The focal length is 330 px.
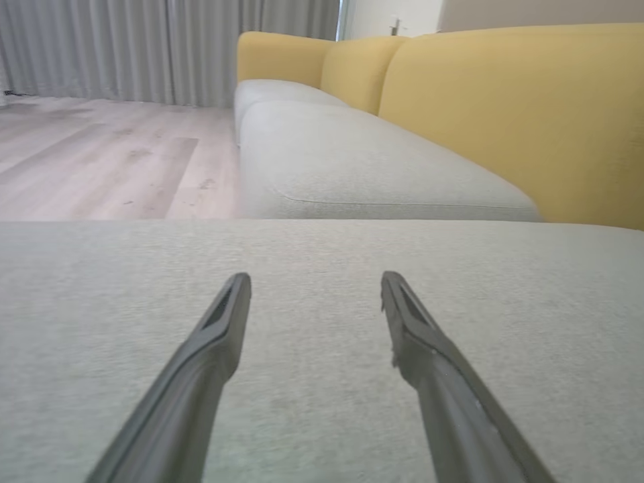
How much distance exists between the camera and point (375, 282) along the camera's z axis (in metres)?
0.25

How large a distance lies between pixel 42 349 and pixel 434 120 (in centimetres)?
117.0

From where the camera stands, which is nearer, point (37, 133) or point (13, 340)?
point (13, 340)

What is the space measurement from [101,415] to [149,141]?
213.9 centimetres

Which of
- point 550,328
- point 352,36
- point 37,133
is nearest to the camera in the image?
point 550,328

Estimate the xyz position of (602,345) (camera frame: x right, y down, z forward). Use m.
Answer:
(0.187, 0.069, 0.212)

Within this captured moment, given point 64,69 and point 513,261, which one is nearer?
point 513,261

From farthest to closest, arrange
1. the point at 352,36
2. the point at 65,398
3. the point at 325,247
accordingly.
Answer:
1. the point at 352,36
2. the point at 325,247
3. the point at 65,398

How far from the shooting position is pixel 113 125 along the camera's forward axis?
2176 millimetres

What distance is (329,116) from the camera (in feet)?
3.44

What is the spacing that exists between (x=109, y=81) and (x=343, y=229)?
3.63 meters

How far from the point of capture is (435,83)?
1.11 metres

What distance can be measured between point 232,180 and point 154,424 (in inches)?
60.93

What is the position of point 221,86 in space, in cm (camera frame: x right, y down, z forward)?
(-98.4, -151.1, 323.1)

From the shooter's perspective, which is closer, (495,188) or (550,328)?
(550,328)

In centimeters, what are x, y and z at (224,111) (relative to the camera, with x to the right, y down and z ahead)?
(-91.0, -121.3, 309.3)

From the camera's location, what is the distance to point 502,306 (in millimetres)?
237

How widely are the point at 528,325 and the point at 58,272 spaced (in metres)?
0.33

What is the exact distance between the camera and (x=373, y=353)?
18.4cm

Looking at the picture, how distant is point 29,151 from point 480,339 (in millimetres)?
2127

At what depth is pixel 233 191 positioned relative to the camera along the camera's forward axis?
4.614 ft

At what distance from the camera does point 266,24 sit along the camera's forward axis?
306.8 cm

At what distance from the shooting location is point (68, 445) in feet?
0.41
